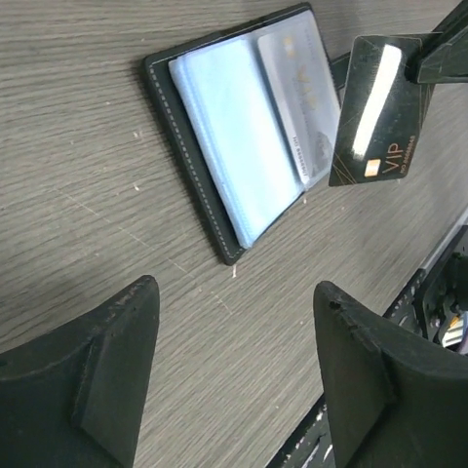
- Need to know how long the dark credit card is before moving on.
- Approximately 0.081 meters
- How far is the wallet located at (214, 199) away from the dark credit card located at (383, 99)?
- Approximately 0.104 meters
